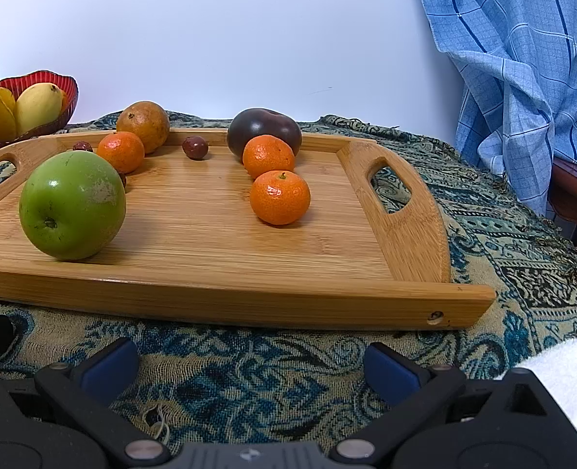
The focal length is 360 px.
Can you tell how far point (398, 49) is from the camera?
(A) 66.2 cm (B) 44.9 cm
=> A
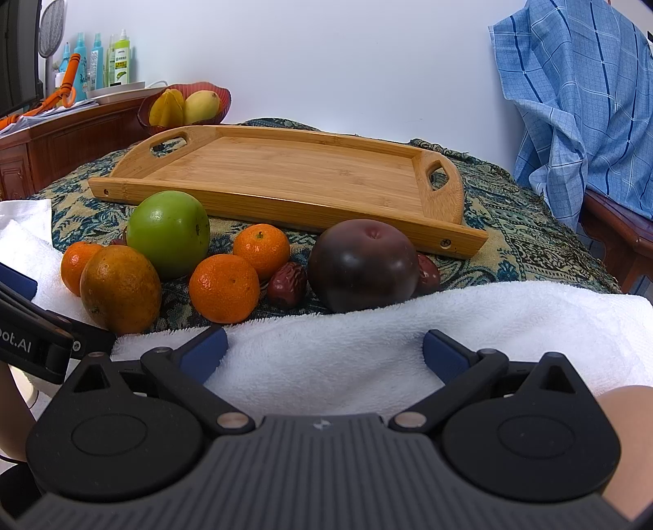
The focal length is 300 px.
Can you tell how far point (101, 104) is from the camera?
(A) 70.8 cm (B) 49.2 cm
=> B
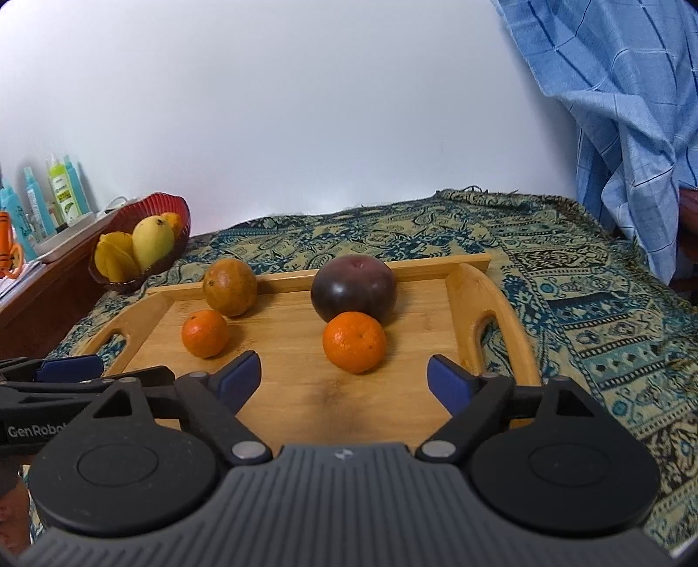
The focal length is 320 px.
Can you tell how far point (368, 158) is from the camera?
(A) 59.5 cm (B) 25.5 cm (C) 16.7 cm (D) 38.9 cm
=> A
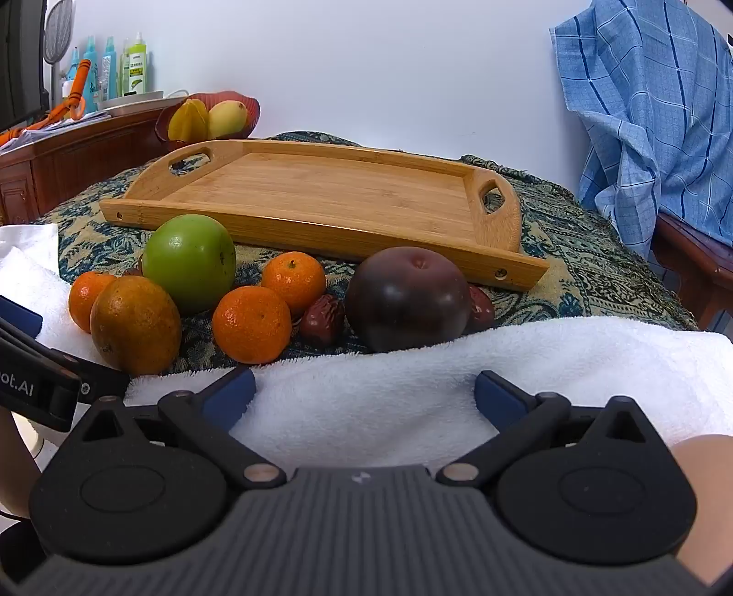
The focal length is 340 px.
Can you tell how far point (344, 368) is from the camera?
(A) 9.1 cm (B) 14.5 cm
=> B
